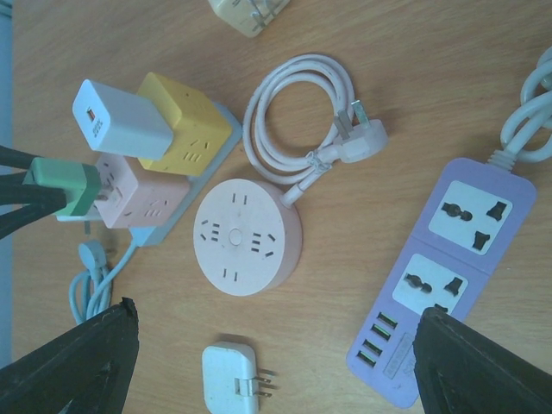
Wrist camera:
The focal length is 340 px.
Input: Does the white plug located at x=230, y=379 show up to the right of the hand in the frame?
Output: no
Input: Compared to the pink socket block located at x=144, y=197, does the white plug lie to the left or the right in this wrist-camera image?
Output: right
Input: Is the straight-line separation between the yellow socket block located at x=202, y=129 and the gripper's fingertips more than 20 inches?
Output: no
Input: Which vertical direction in the frame gets the white plug over to the pink socket block located at x=144, y=197?
Output: up
